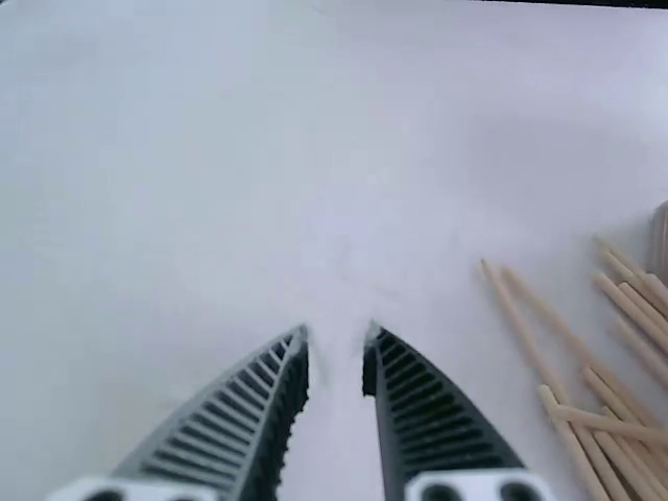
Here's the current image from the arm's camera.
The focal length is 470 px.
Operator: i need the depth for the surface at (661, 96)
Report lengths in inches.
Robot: 11
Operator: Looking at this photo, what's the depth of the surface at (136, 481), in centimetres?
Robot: 8
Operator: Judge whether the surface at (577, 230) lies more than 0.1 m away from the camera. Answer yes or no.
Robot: yes
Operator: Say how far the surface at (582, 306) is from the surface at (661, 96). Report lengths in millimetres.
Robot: 151
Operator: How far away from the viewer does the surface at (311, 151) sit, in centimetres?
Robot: 27
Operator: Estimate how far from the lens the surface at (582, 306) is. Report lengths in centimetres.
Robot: 21
